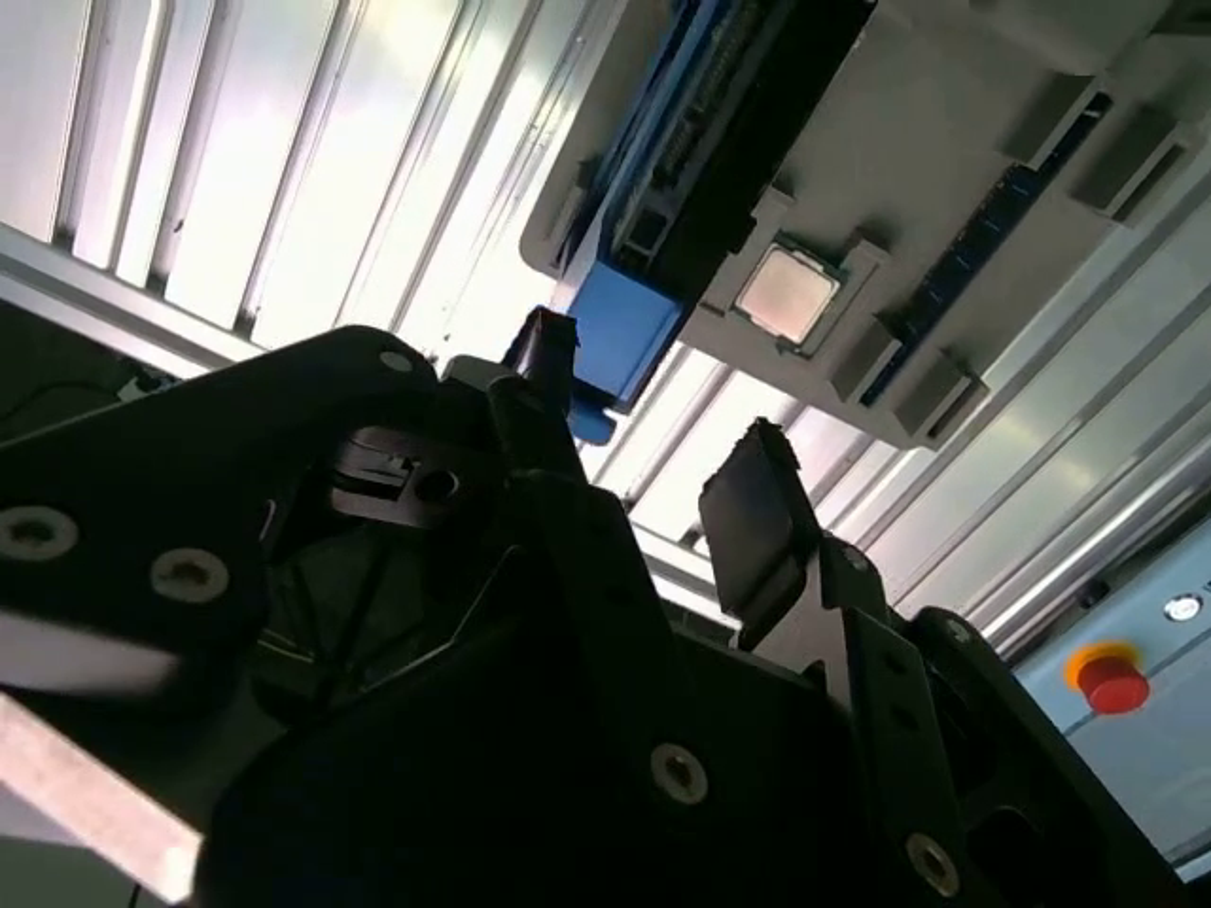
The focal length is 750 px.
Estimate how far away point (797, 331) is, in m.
0.31
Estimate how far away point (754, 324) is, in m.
0.32
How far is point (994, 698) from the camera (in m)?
0.10
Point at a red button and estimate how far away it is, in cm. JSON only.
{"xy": [1111, 685], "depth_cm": 37.0}
